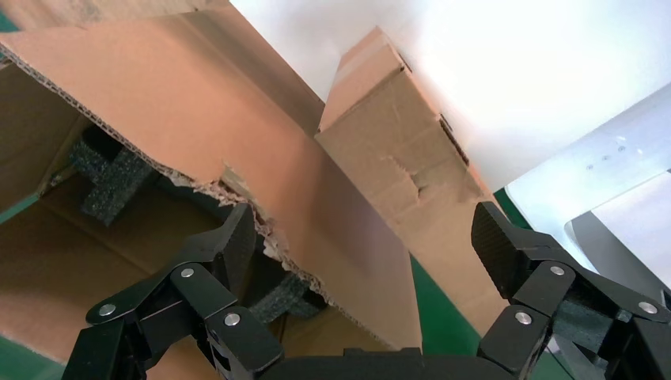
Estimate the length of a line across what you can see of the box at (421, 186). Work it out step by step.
Actual size ≈ 5.2 cm
Opposite edges: (381, 215), (465, 155)
Size in pixels = √((465 - 381)² + (215 - 155)²) = 103 px
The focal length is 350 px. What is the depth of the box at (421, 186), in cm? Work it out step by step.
Depth = focal length · actual size / size in pixels = 350 · 5.2 / 103 = 17.7 cm
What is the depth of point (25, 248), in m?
0.38
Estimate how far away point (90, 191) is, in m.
0.46
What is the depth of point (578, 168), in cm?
83.8
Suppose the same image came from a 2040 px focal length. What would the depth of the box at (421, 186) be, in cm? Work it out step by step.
Depth = focal length · actual size / size in pixels = 2040 · 5.2 / 103 = 103.0 cm
